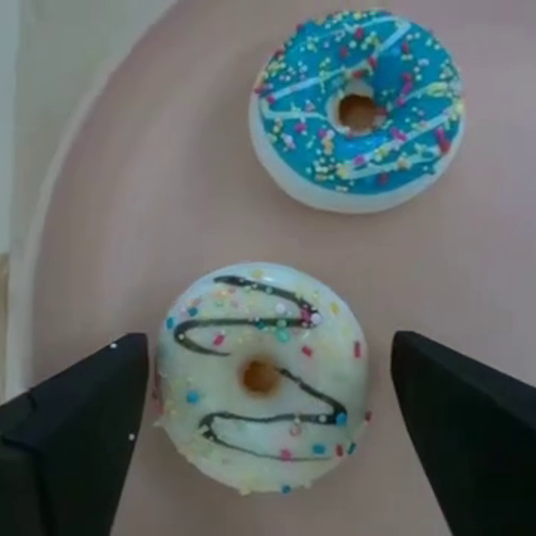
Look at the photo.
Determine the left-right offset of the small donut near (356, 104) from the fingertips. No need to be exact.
2 centimetres right.

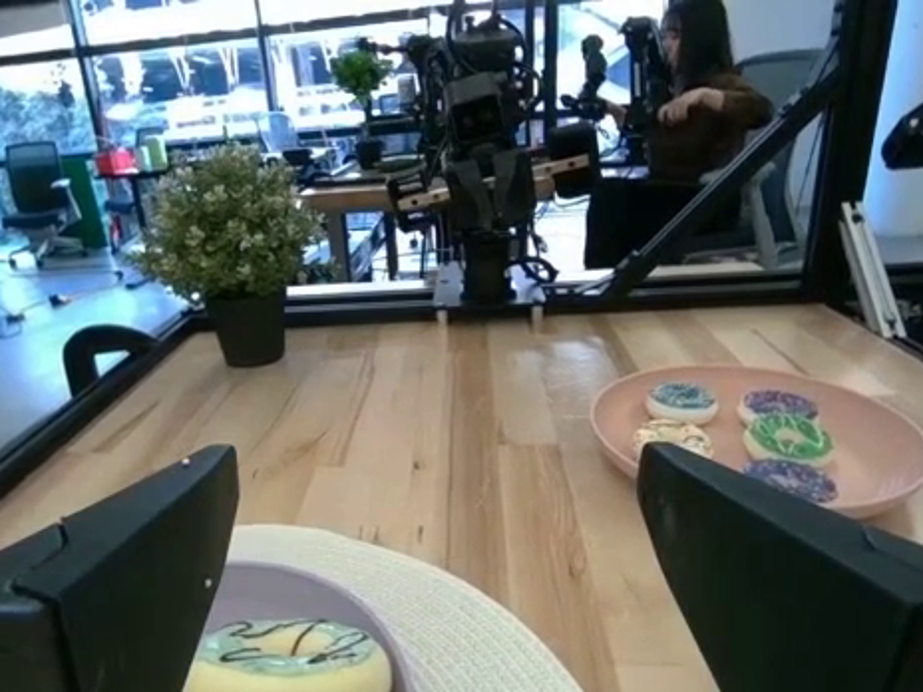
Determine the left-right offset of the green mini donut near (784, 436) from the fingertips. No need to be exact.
24 centimetres right.

